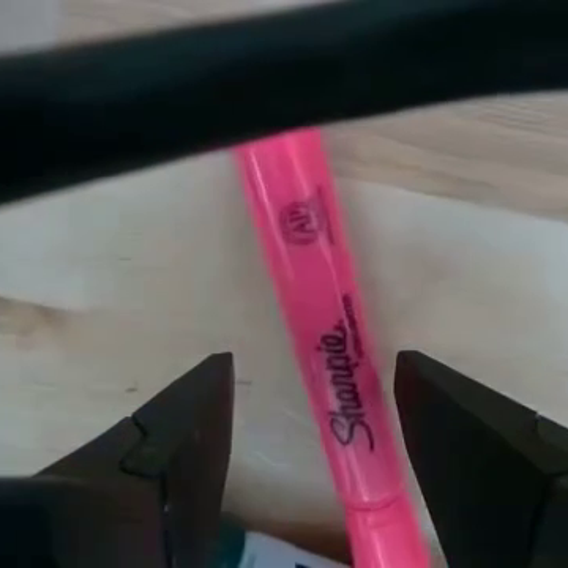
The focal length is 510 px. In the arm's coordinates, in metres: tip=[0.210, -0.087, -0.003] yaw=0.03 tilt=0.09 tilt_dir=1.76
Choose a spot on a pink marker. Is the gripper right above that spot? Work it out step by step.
Pink marker: at (308, 270)
Where the gripper would land: (320, 378)
Gap right in the picture ≈ -0.003 m
Gap up in the picture ≈ 0.024 m
Picture right, in the arm's axes = (cos(yaw), sin(yaw)) = (cos(0.03), sin(0.03)) = (1.000, 0.030)
Picture up, in the arm's axes = (-sin(yaw), cos(yaw)) = (-0.030, 1.000)
Move = gap right * picture right + gap up * picture up = -0.003 * (1.000, 0.030) + 0.024 * (-0.030, 1.000) = (-0.004, 0.024) m
New position = tip + move = (0.210, -0.087) + (-0.004, 0.024) = (0.206, -0.063) m
Distance to move = sqrt((-0.004)^2 + 0.024^2) = 0.024 m
Lined up (within 0.02 m)? 0.024 >= 0.02, so no
